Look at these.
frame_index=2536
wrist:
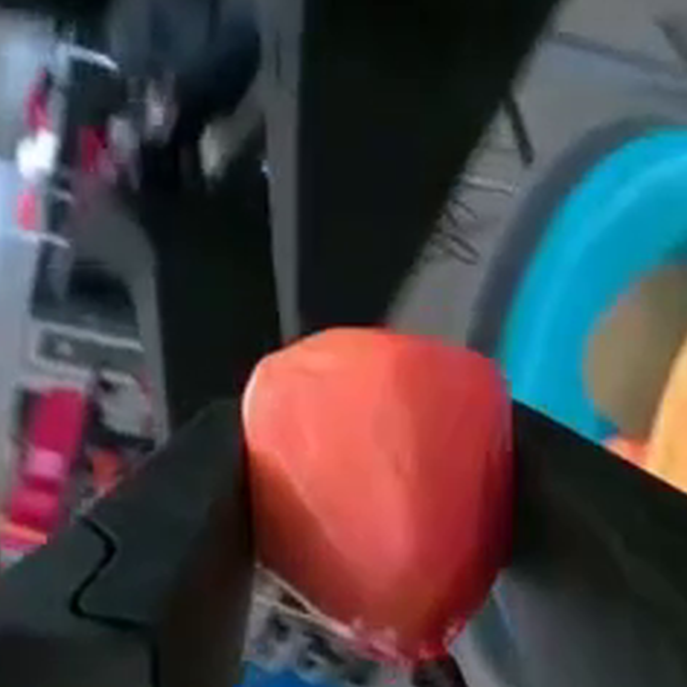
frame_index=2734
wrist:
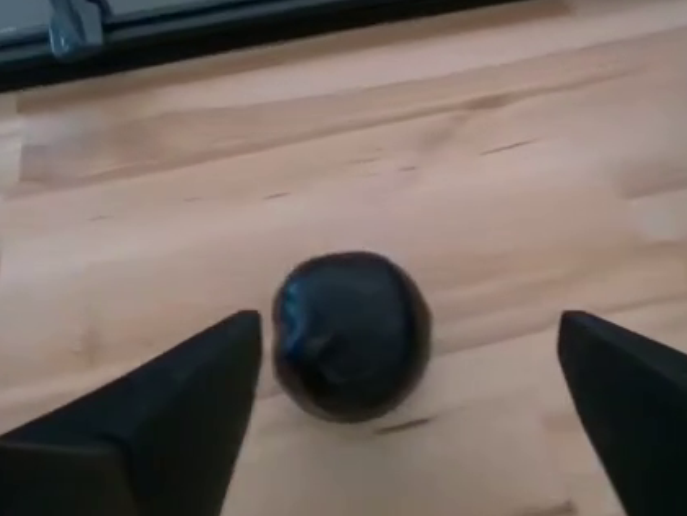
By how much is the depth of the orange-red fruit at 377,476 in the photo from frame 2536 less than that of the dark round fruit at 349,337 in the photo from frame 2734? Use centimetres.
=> 8.0
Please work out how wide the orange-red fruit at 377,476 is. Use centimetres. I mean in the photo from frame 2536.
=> 2.4
